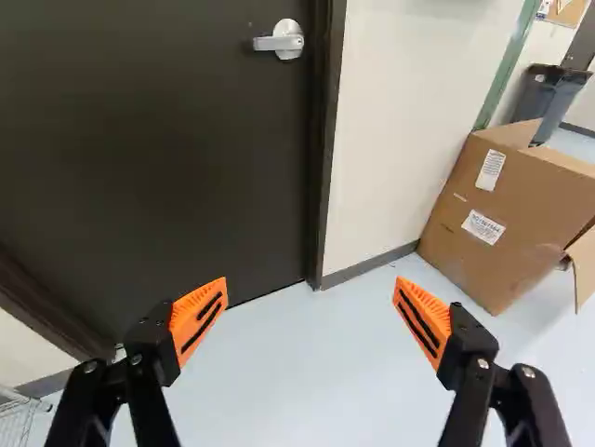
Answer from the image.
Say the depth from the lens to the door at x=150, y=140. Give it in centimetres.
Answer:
56.9 centimetres
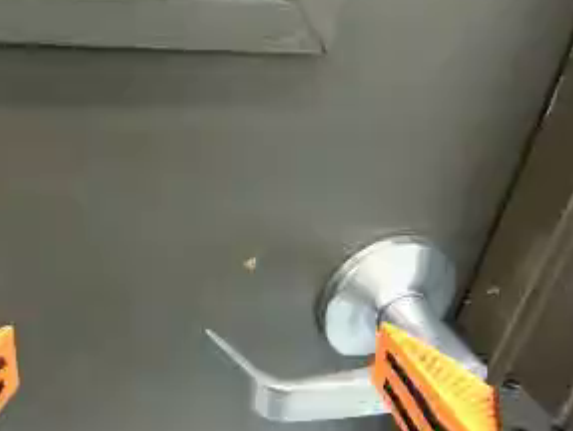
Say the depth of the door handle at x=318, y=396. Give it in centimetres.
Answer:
22.8 centimetres
